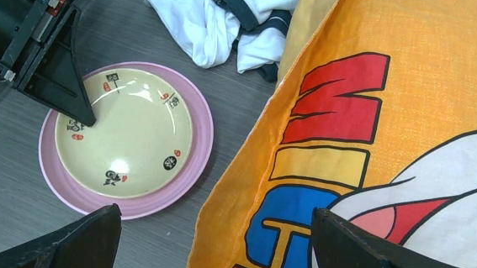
the tan shallow dish @ [135, 149] lateral position vs fingertips (cm)	left 9.8
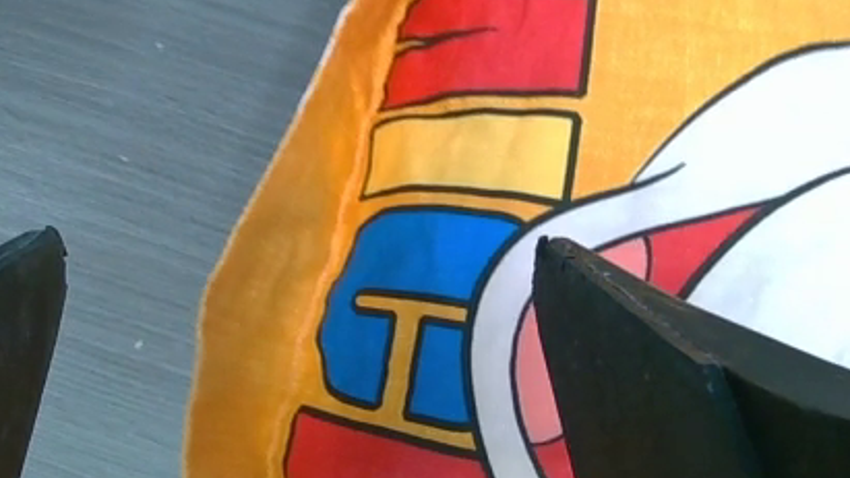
the orange printed cloth @ [652, 27] lateral position vs fingertips (cm)	right 10.1
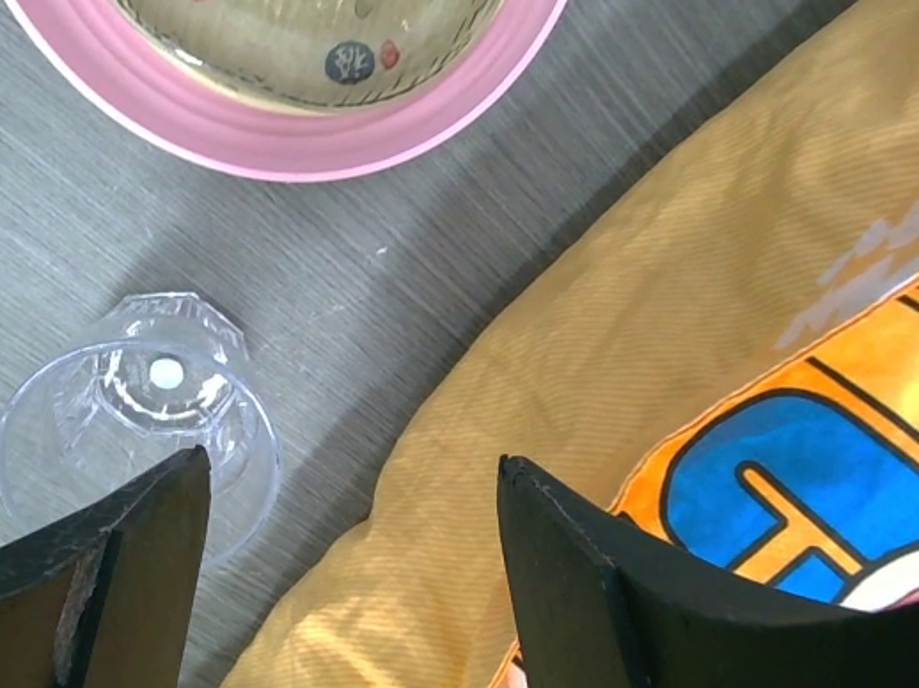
the tan shallow dish @ [288, 32] lateral position vs fingertips (cm)	left 2.4
